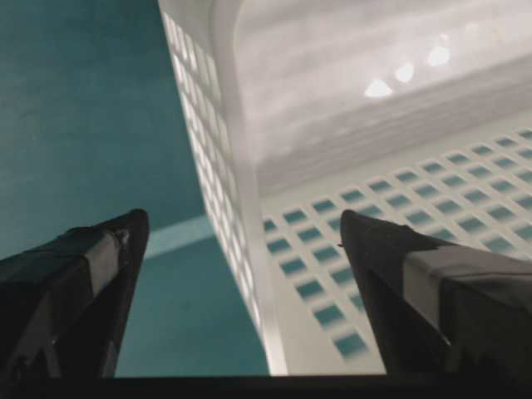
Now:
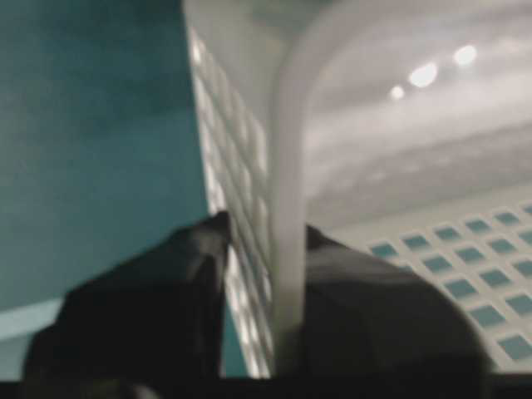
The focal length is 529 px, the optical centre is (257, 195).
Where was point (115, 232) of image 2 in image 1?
[116, 196]
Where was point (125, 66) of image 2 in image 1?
[112, 48]
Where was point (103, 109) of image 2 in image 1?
[97, 87]
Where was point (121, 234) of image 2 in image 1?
[121, 198]
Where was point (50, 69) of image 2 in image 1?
[49, 55]
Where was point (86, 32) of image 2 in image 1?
[77, 22]
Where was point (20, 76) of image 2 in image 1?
[24, 63]
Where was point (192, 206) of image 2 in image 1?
[181, 169]
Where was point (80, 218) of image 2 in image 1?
[84, 185]
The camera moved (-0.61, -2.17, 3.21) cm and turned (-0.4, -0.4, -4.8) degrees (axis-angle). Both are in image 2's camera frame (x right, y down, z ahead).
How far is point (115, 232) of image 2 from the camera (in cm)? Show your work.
Same point in image 1: (116, 196)
Lens distortion: small
With the camera's turn undone = (116, 196) rotated by (0.4, 0.4, 4.8) degrees = (120, 181)
Shift in y = 181 - 232 = -51 px
Pixels from centre = 181 - 195 = -14 px
Depth = (focal length * move down - pixels from centre * move ahead) / shift = (529 * (-2.17) - (-14) * 3.21) / (-51) = (-1147.93 - (-44.94)) / (-51) = -1102.99 / (-51) = 21.6 cm
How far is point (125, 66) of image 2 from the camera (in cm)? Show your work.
Same point in image 1: (112, 48)
Lens distortion: small
With the camera's turn undone = (112, 48) rotated by (0.4, 0.4, 4.8) degrees = (129, 33)
Shift in y = 33 - 66 = -33 px
Pixels from centre = 33 - 195 = -162 px
Depth = (focal length * move down - pixels from centre * move ahead) / shift = (529 * (-2.17) - (-162) * 3.21) / (-33) = (-1147.93 - (-520.02)) / (-33) = -627.91 / (-33) = 19.0 cm
